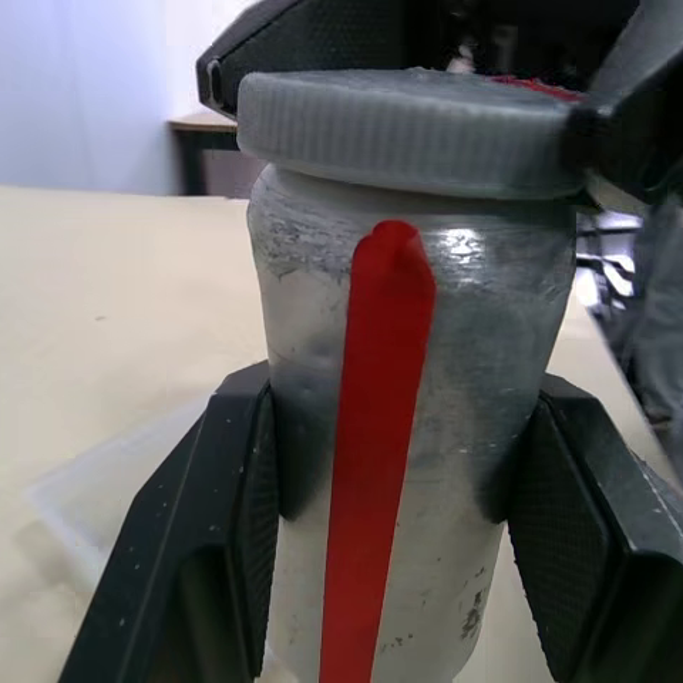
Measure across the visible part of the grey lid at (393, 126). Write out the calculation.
Actual span ≈ 3.7 cm
Edge pixels: (239, 109), (558, 146)
Apparent span = √((558 − 239)² + (146 − 109)²) = 321 px
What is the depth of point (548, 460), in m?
0.074
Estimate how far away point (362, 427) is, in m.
0.071
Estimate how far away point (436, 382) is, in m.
0.067
